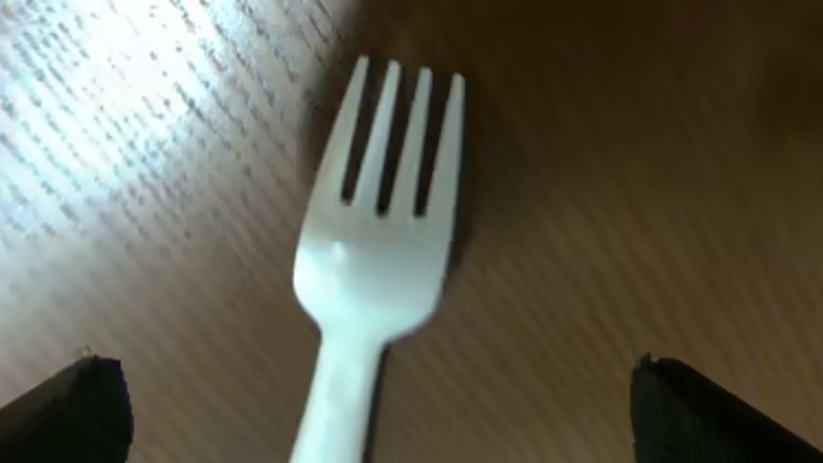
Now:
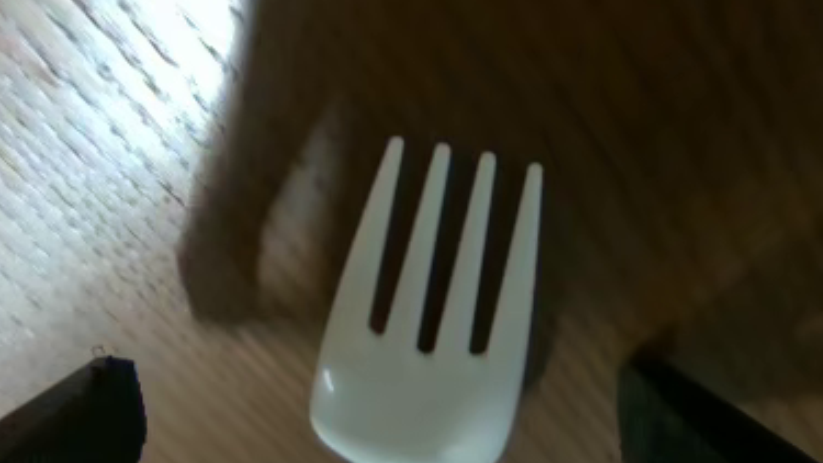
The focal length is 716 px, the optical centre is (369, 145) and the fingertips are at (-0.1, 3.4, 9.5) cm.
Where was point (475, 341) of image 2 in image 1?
[417, 206]
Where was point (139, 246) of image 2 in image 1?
[161, 154]
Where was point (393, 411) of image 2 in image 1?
[355, 275]
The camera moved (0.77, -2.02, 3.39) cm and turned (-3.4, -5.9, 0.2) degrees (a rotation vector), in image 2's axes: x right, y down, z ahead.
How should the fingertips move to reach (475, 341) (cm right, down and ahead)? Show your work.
Match in image 1: (417, 206)
Lens distortion: small
Corrected for the turn = (417, 206) rotated by (3.4, 5.9, -0.2) degrees = (492, 164)
Parallax in y = 164 - 341 = -177 px
Pixels from centre = 164 - 145 = 19 px
Depth = (focal length · move down - pixels from centre · move ahead) / parallax = (716 · (-2.02) - 19 · 3.39) / (-177) = (-1446.32 - 64.41) / (-177) = -1510.73 / (-177) = 8.5 cm
Right of the camera = (x - centre x) · depth / focal length = (475 - 369) · 8.5 / 716 = 1.3 cm
Down from the camera = (y - centre y) · depth / focal length = (341 - 145) · 8.5 / 716 = 2.3 cm
From the fingertips = (right, down, depth) - fingertips = (1.3, 2.3, 8.5) - (-0.1, 3.4, 9.5) = (1.4, -1.1, -1.0) cm
If I closed now, would that point be between the fingertips? maybe
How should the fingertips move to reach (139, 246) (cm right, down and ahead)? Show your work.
Match in image 1: (161, 154)
Lens distortion: small
Corrected for the turn = (161, 154) rotated by (3.4, 5.9, -0.2) degrees = (239, 112)
Parallax in y = 112 - 246 = -134 px
Pixels from centre = 112 - 145 = -33 px
Depth = (focal length · move down - pixels from centre · move ahead) / parallax = (716 · (-2.02) - (-33) · 3.39) / (-134) = (-1446.32 - (-111.87)) / (-134) = -1334.45 / (-134) = 10.0 cm
Right of the camera = (x - centre x) · depth / focal length = (139 - 369) · 10.0 / 716 = -3.2 cm
Down from the camera = (y - centre y) · depth / focal length = (246 - 145) · 10.0 / 716 = 1.4 cm
From the fingertips = (right, down, depth) - fingertips = (-3.2, 1.4, 10.0) - (-0.1, 3.4, 9.5) = (-3.1, -2.0, 0.5) cm
If I closed now, would that point be between the fingertips? maybe
